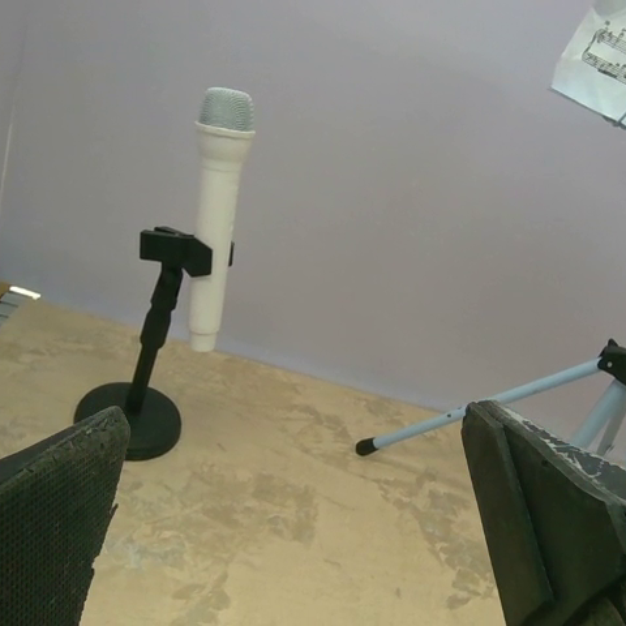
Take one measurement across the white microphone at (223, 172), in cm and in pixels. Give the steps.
Real size: about 21.1 cm
Edges: (218, 329), (227, 88)
Size in pixels = sqrt((227 - 218)^2 + (329 - 88)^2) = 241 px
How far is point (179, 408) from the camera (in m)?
0.650
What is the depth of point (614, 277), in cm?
80.3
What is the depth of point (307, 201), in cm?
72.5
